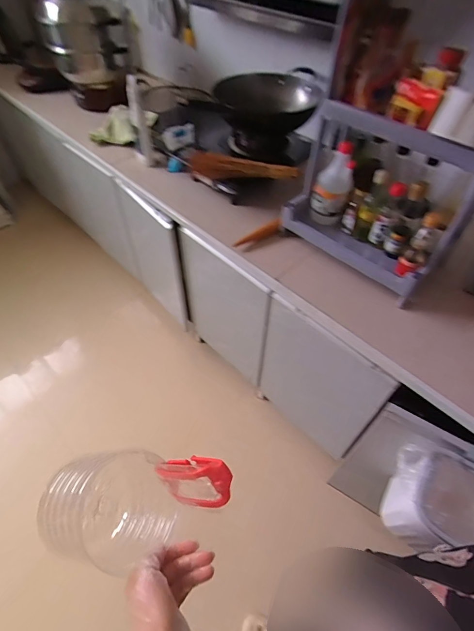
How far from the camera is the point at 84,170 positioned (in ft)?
4.70

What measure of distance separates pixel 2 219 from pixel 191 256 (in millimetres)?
1635

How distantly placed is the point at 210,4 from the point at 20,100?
943mm

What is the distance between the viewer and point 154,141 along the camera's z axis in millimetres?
1211

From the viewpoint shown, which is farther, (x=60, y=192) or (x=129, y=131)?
(x=60, y=192)

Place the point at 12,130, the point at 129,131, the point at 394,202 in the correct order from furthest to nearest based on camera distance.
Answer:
the point at 12,130 > the point at 129,131 > the point at 394,202

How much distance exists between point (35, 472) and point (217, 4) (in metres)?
2.05

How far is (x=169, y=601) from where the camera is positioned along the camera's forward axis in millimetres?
310

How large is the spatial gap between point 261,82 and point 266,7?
8.03 inches

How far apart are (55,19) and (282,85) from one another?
2.918 feet

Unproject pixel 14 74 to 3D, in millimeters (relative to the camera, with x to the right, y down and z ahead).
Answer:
(-1084, -1174, 1713)

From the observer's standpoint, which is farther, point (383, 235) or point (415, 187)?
point (383, 235)

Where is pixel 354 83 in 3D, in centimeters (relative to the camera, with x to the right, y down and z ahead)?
(25.5, -50.5, 76.5)

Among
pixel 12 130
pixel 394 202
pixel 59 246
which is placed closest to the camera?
pixel 394 202

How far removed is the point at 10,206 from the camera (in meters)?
2.17

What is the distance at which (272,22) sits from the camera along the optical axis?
1118 mm

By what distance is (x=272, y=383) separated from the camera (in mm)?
1231

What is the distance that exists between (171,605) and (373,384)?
0.68m

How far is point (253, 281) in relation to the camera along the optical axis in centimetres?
99.3

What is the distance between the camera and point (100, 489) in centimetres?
44.4

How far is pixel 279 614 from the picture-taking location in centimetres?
112.5

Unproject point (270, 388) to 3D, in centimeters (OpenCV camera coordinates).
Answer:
(12.2, 26.7, 127.7)
